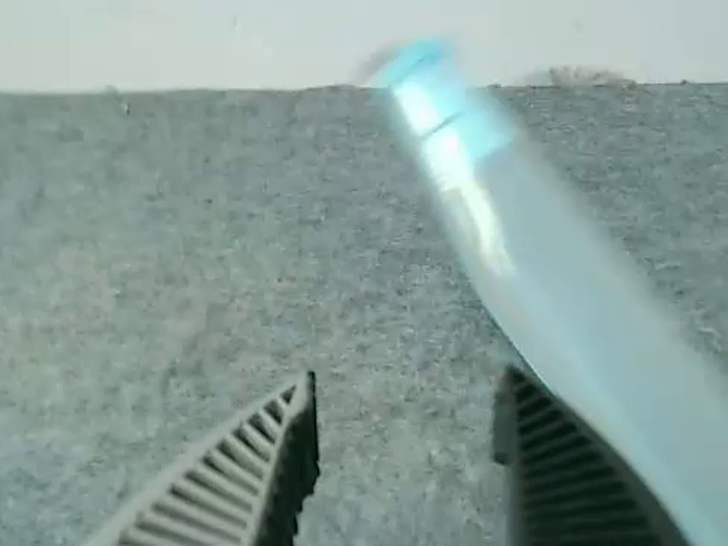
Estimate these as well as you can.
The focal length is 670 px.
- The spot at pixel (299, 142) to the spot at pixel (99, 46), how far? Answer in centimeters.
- roughly 17.4 centimeters
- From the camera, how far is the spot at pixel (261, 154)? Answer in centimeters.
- 43.3 centimeters.
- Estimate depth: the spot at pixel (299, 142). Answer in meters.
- Looks like 0.439 meters.
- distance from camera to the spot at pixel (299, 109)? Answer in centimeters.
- About 47.0 centimeters.
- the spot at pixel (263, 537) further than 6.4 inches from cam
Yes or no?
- no
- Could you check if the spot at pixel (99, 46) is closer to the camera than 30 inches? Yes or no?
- yes
